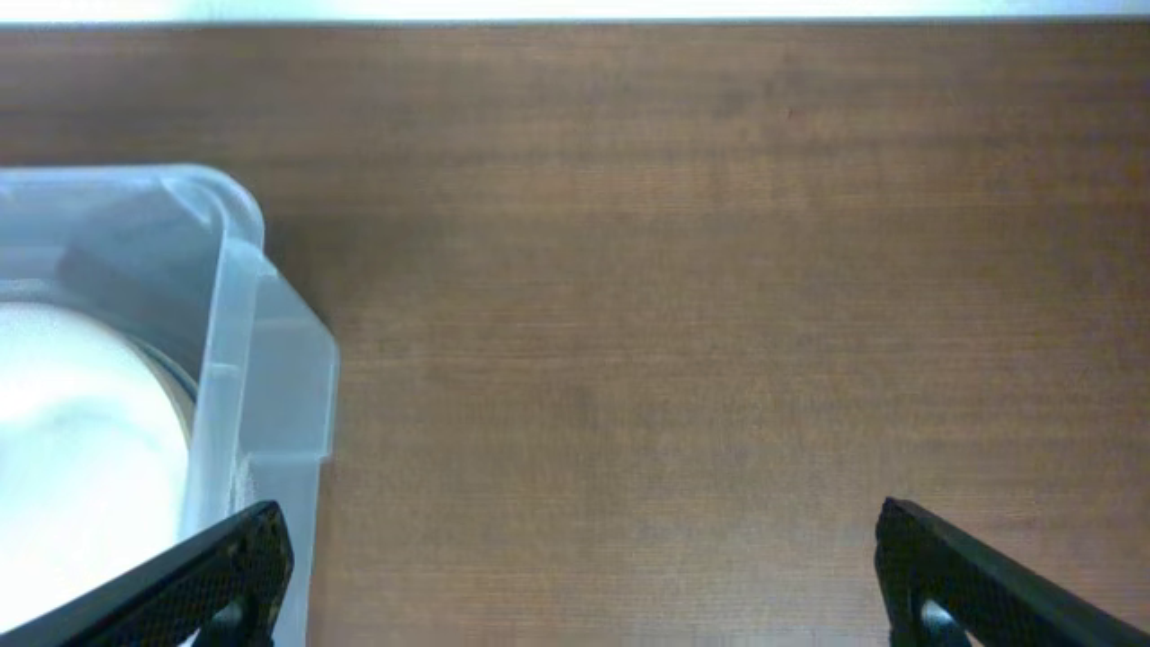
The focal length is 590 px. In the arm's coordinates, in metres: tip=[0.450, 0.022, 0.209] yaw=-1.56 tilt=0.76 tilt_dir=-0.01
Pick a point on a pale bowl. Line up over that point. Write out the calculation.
Pale bowl: at (72, 414)
Going straight down, the gripper lands at: (562, 526)
Offset right in the picture ≈ -0.233 m
Offset up in the picture ≈ 0.047 m
Picture right, in the arm's axes = (cos(yaw), sin(yaw)) = (cos(-1.56), sin(-1.56)) = (0.011, -1.000)
Picture up, in the arm's axes = (-sin(yaw), cos(yaw)) = (1.000, 0.011)
Move = offset right × picture right + offset up × picture up = -0.233 × (0.011, -1.000) + 0.047 × (1.000, 0.011) = (0.044, 0.234) m
New position = tip + move = (0.450, 0.022) + (0.044, 0.234) = (0.494, 0.256) m
Length of the move = √(0.044² + 0.234²) = 0.238 m
Lined up to begin with (within 0.02 m)? 0.238 ≥ 0.02, so no
